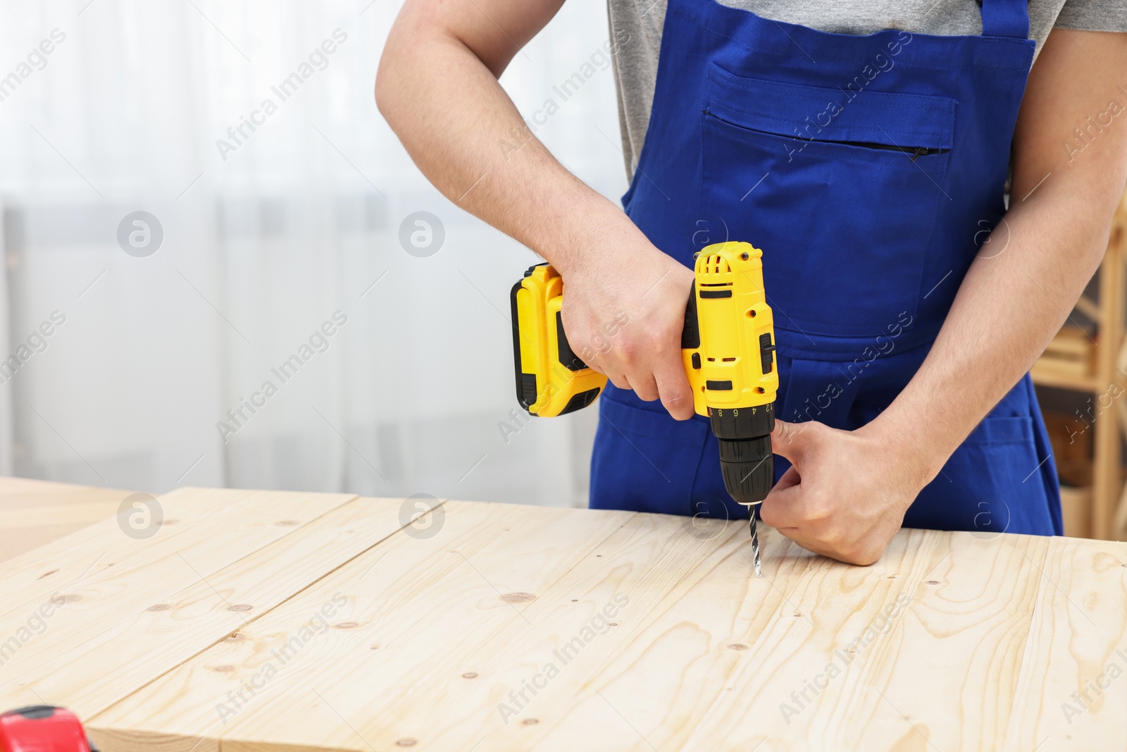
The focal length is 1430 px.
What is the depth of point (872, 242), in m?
1.118
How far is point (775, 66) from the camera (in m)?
1.102
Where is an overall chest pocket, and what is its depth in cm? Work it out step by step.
Position in the image: (828, 194)
Endpoints: (713, 65), (914, 318)
Size in pixels = √((914 - 713)² + (318 - 65)²) = 323 px
Real size ≈ 25.1 cm
Distance = focal length · real size / size in pixels = 1430 · 25.1 / 323 = 111.1 cm
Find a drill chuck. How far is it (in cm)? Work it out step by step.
Position in the image: (745, 451)
Endpoints: (741, 411), (753, 513)
Size in pixels = √((753 - 741)² + (513 - 411)²) = 103 px
Real size ≈ 7.3 cm
Distance = focal length · real size / size in pixels = 1430 · 7.3 / 103 = 101.3 cm
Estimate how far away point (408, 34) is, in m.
1.147
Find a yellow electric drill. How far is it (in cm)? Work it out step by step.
Position in the image: (704, 356)
Endpoints: (513, 318), (777, 388)
Size in pixels = √((777 - 513)² + (388 - 318)²) = 273 px
Real size ≈ 18.9 cm
Distance = focal length · real size / size in pixels = 1430 · 18.9 / 273 = 99.0 cm
